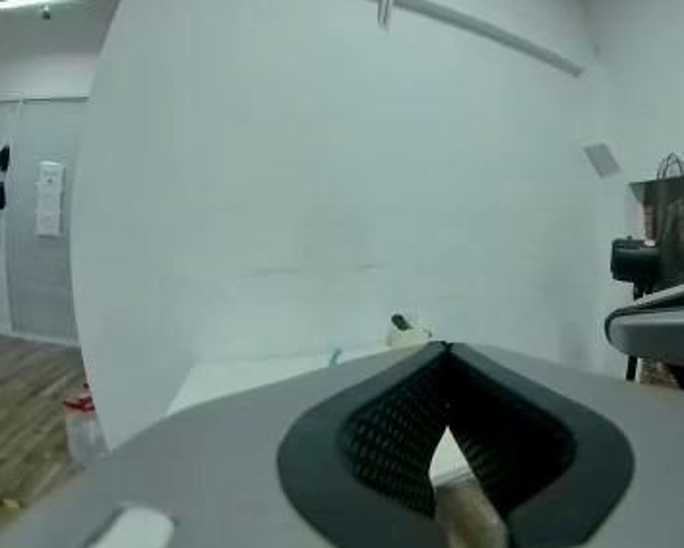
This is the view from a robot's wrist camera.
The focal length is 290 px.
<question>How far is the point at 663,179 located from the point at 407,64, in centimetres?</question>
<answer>100.9 cm</answer>
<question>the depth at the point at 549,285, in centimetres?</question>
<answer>Close to 114.9 cm.</answer>
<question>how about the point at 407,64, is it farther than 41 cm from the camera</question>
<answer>Yes.</answer>
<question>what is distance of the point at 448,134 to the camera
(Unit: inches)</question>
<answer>It's 38.2 in away.</answer>
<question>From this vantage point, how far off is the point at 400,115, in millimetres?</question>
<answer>I'd say 933 mm.</answer>
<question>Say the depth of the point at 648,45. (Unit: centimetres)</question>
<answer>Maybe 65.4 cm.</answer>
